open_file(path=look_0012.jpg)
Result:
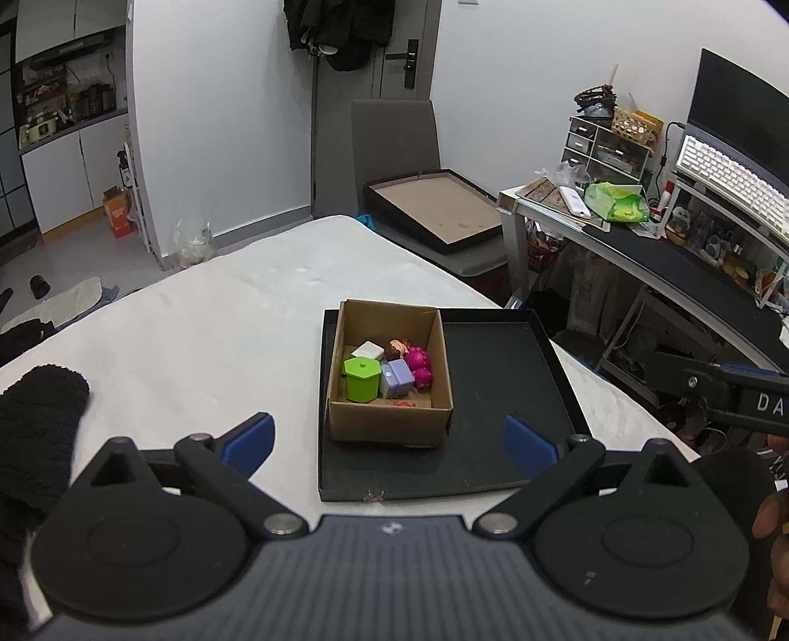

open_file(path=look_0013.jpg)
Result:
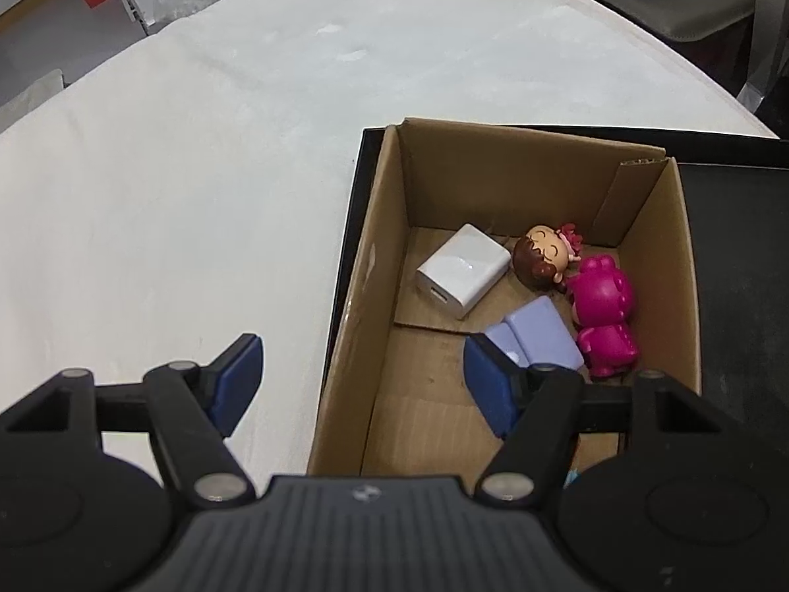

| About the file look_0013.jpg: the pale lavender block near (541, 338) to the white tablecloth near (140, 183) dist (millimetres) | 354 |
